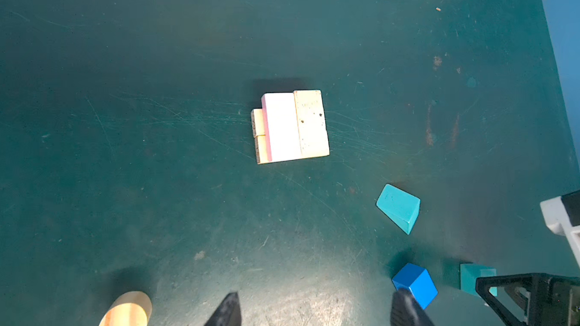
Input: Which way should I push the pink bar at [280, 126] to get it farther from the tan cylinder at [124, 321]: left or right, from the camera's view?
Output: right
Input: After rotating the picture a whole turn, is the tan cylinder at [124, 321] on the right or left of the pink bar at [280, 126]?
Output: left
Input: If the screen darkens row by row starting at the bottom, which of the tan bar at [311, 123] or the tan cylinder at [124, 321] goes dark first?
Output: the tan cylinder
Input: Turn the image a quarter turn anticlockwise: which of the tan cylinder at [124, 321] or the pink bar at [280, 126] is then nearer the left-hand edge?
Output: the pink bar
